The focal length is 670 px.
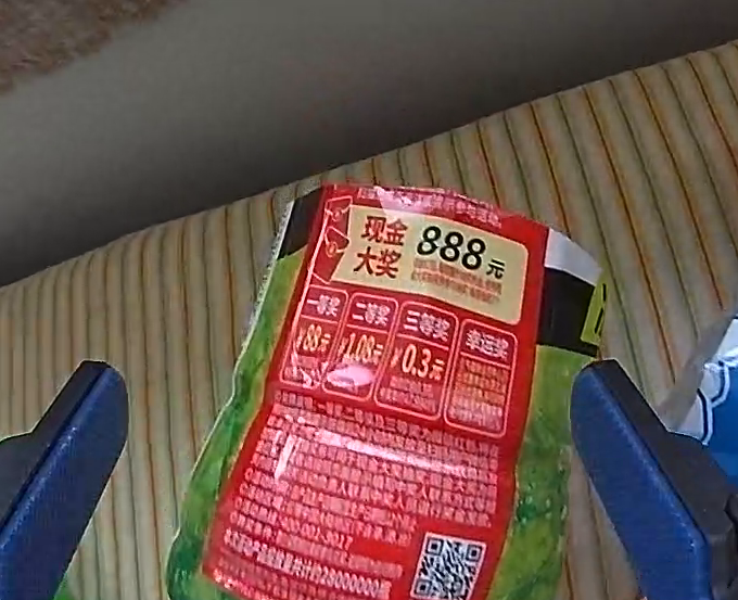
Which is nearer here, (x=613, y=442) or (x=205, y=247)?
(x=613, y=442)

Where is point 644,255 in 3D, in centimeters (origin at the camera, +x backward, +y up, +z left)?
(-17.0, 1.0, -7.4)

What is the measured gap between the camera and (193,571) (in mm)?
108

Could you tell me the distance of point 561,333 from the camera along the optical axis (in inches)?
4.58

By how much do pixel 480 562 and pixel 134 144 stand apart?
0.682 ft

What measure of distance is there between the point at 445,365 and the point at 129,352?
0.150m

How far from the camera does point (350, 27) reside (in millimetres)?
207

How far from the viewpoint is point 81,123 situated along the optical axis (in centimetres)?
22.8

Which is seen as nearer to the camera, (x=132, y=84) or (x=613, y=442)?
(x=613, y=442)

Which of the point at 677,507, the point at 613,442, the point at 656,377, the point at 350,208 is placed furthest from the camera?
the point at 656,377

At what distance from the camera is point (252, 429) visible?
0.367 ft

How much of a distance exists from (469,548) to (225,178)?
0.675 ft

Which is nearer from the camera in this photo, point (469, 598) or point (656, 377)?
point (469, 598)

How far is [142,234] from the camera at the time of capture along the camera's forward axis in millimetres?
236

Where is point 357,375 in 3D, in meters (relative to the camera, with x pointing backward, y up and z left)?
(-0.108, -0.012, 0.002)

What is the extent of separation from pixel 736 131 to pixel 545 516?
126 millimetres

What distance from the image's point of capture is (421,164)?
0.660 ft

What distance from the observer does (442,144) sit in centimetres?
20.1

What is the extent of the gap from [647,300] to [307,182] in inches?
4.36

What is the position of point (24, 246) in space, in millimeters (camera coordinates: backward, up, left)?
(-298, 21, 169)

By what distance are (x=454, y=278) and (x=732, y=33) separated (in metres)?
0.198

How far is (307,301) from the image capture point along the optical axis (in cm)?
11.5

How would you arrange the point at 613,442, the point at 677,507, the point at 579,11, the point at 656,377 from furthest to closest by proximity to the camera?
1. the point at 579,11
2. the point at 656,377
3. the point at 613,442
4. the point at 677,507
